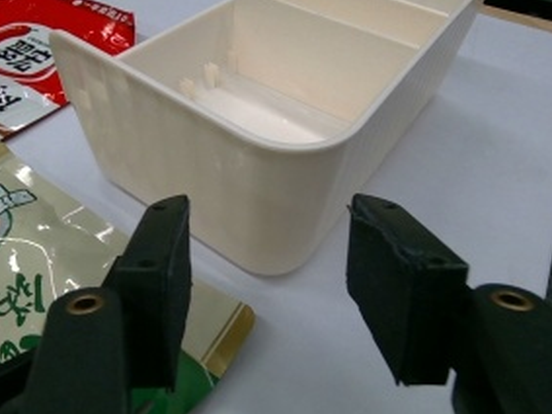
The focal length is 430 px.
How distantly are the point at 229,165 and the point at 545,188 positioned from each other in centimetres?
20.9

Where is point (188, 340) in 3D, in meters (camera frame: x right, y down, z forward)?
(-0.037, 0.056, 0.176)

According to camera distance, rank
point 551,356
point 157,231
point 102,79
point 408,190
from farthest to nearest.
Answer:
point 408,190 → point 102,79 → point 157,231 → point 551,356

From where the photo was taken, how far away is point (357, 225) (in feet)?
0.309

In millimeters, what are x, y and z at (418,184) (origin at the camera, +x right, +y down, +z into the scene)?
(81, -13, 254)

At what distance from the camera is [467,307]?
72 millimetres

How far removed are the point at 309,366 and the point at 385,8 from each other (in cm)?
21.7

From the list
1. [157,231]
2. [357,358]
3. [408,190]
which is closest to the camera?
[157,231]

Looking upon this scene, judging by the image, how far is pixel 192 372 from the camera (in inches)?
6.32

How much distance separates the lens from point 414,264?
73 mm

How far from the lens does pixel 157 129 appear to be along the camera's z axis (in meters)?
0.157

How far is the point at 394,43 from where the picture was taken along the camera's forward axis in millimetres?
230

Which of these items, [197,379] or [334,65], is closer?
[197,379]

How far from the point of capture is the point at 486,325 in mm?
65

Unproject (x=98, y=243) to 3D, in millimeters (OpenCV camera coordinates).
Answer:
(-88, 18, 203)

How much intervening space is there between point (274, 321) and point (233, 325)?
20 mm

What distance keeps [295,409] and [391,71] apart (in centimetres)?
17.8

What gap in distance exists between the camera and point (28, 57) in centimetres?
29.9

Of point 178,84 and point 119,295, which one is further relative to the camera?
point 178,84

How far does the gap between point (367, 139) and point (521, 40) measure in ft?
1.012

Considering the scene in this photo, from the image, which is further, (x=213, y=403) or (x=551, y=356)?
(x=213, y=403)

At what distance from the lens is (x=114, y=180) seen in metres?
0.218

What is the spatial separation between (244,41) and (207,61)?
2.9cm
